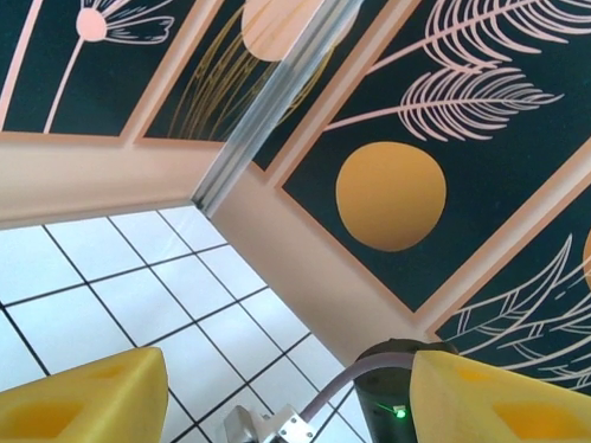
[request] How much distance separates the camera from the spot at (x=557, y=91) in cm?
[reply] 63.9 centimeters
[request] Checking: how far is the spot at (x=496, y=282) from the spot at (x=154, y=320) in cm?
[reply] 49.1 centimeters
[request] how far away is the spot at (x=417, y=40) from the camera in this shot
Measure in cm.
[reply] 70.8 centimeters
